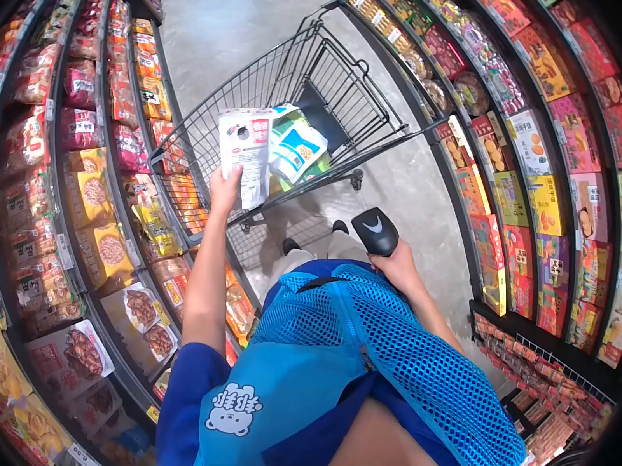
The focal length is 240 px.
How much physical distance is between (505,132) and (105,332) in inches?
61.72

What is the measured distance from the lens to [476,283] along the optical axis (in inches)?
53.63

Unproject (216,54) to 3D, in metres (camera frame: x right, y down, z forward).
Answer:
(-0.611, -1.197, 1.166)

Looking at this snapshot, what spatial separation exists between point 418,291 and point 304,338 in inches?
8.84

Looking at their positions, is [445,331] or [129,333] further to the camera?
[129,333]

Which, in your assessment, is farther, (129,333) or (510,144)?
(510,144)

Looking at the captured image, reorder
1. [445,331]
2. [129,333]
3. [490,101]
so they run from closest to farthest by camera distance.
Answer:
[445,331] → [129,333] → [490,101]

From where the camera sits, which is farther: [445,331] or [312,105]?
[312,105]

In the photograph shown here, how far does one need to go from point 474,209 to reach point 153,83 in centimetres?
211.1

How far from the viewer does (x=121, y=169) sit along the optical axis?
2.168 ft

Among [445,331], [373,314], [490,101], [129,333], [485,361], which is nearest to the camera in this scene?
[373,314]

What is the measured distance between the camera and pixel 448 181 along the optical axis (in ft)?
4.342

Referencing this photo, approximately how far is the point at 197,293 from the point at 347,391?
0.998ft

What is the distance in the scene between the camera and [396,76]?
1244mm

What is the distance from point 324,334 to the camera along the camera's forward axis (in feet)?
0.954

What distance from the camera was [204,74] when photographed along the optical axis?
119.6cm

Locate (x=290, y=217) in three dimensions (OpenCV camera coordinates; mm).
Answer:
(-117, -90, 1381)

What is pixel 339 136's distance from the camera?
2.614 ft

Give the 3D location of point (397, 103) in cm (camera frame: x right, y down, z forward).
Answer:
(59.5, -86.8, 135.4)

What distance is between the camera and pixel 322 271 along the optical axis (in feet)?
1.487

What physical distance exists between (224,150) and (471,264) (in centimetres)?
164.1

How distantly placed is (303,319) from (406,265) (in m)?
0.210

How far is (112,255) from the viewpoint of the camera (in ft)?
1.673
